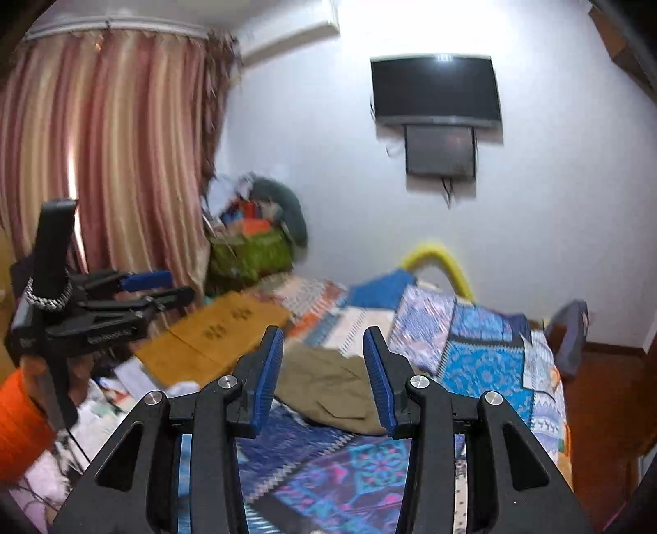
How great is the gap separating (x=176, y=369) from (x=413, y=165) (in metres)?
1.416

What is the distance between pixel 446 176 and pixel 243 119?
1.654 metres

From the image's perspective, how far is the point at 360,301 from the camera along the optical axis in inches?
31.72

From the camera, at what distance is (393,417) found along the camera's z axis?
7.0 centimetres

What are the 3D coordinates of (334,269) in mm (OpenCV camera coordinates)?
(93, -23, 1814)

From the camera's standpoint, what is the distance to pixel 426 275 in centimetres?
147.7

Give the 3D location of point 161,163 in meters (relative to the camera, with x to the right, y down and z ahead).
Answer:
(-1.088, -0.741, 1.361)

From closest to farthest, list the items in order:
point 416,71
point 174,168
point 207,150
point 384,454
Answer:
1. point 384,454
2. point 416,71
3. point 174,168
4. point 207,150

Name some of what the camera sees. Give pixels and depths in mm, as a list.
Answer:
- pants [329, 388]: 492 mm

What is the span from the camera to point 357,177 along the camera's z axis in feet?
4.944

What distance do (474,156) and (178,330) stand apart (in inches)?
61.52

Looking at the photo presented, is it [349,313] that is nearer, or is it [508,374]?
[508,374]

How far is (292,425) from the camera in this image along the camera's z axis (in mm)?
438

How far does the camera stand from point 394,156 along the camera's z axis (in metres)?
1.345

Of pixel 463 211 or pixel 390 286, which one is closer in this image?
pixel 390 286

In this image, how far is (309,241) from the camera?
1844 millimetres

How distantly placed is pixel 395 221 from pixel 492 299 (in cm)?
79.1

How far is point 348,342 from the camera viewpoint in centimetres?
67.6
